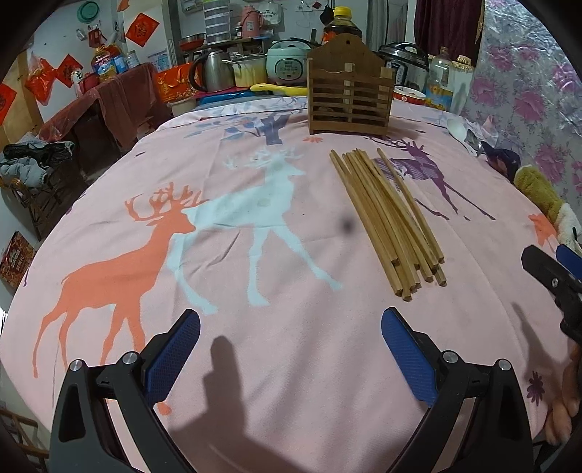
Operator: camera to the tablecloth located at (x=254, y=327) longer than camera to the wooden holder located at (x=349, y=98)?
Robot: no
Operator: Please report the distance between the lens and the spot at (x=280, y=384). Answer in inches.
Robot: about 4.1 inches
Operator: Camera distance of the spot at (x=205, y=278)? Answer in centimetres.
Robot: about 15.1 centimetres
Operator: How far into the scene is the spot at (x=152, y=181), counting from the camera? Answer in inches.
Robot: about 9.9 inches
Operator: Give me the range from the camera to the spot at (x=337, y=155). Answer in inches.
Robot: about 11.1 inches
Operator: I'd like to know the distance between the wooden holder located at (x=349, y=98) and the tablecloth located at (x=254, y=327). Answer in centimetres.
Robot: about 36.1 centimetres
